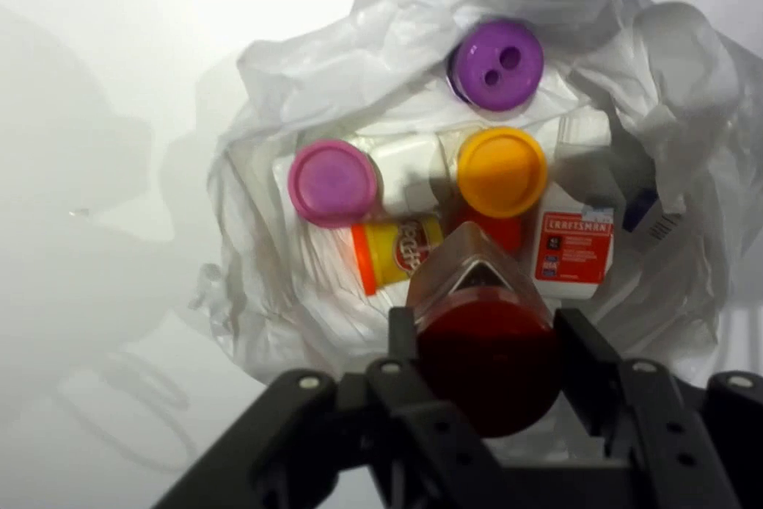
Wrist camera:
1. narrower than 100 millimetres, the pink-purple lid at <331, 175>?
Yes.
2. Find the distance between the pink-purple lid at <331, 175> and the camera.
30.8 centimetres.
